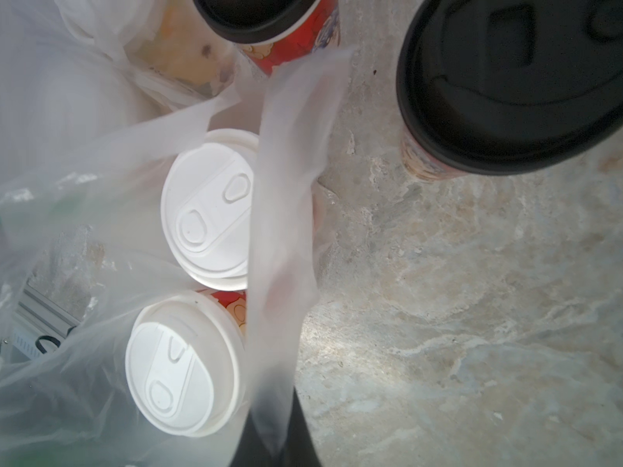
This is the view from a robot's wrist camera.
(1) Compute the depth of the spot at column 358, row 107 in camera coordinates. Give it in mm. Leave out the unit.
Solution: 298
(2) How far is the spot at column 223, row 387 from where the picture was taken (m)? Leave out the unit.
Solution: 0.151
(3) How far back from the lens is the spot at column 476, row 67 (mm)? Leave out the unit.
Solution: 113
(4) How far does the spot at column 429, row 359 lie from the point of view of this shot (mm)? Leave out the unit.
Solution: 294
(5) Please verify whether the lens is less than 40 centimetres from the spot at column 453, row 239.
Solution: yes
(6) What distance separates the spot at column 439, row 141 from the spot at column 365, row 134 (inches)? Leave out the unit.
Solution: 7.3
